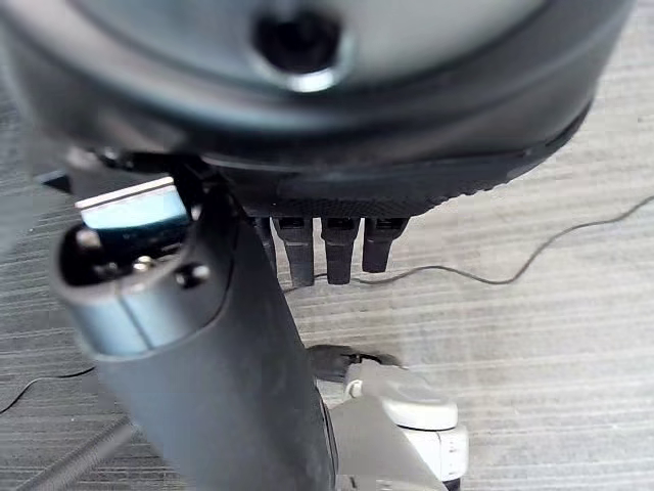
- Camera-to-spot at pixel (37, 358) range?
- The camera is 0.695 m from the spot at pixel (37, 358).
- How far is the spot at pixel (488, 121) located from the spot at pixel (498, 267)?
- I'd say 0.588 m.
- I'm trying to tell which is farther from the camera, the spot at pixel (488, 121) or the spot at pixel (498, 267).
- The spot at pixel (498, 267) is farther.
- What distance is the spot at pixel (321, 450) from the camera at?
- Around 0.086 m.
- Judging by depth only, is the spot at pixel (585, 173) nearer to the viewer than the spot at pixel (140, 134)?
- No.
